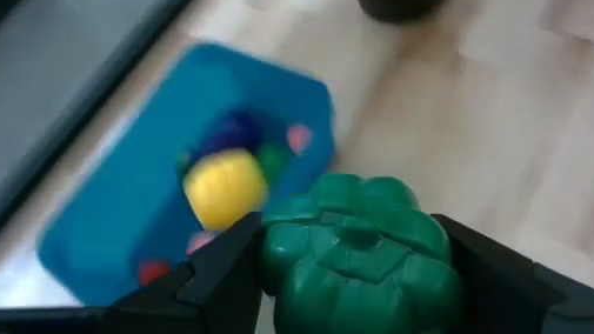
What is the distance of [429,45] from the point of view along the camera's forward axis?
319 mm

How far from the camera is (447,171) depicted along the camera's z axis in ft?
0.891

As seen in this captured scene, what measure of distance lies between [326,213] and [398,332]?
2.9 centimetres

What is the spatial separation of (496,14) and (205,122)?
265mm

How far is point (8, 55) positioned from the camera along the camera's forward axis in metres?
1.929

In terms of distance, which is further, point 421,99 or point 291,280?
point 421,99

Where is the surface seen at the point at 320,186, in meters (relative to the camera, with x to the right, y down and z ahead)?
(0.006, 0.005, 0.097)

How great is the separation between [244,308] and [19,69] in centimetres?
227.0

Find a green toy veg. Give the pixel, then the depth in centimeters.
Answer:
[358, 268], 7.9 centimeters

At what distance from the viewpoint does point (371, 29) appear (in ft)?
1.120

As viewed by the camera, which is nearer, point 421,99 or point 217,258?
point 217,258

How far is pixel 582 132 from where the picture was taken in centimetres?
25.7

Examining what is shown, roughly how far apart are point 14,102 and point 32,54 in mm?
281

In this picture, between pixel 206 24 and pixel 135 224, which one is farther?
pixel 206 24

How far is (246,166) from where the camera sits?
261mm

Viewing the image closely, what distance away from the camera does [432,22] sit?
328mm

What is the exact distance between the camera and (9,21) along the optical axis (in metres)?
2.048

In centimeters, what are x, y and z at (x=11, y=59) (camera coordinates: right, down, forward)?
(-141.2, -53.3, 191.4)
